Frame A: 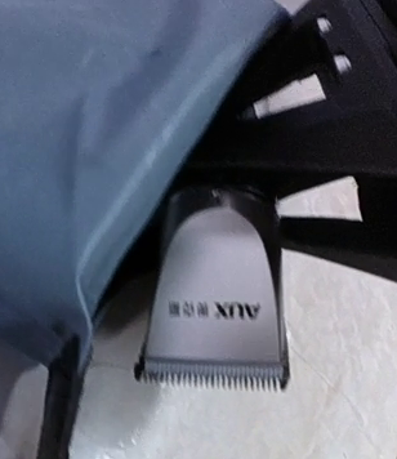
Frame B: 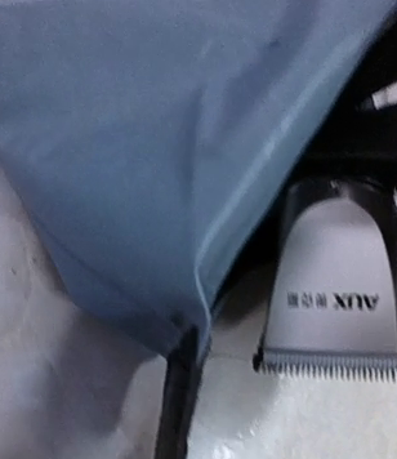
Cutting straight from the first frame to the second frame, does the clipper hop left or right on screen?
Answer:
right
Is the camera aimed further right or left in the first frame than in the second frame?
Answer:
right
